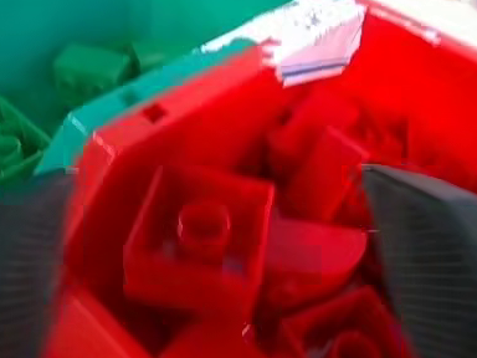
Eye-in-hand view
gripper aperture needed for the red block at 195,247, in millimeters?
37 millimeters
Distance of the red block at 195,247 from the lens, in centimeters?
13.2 centimeters
